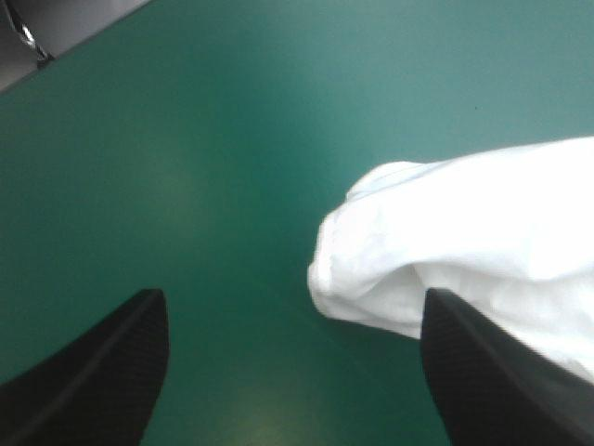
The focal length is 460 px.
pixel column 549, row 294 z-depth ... 22.1 centimetres
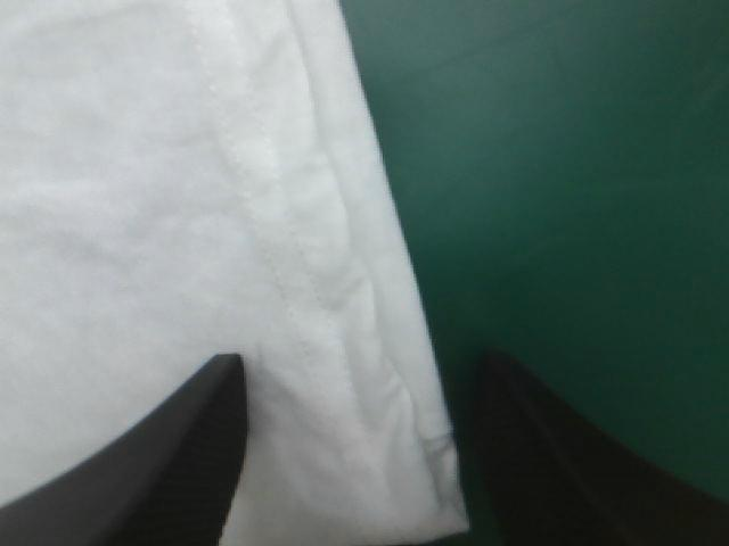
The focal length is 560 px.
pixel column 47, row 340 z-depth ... 11.2 centimetres
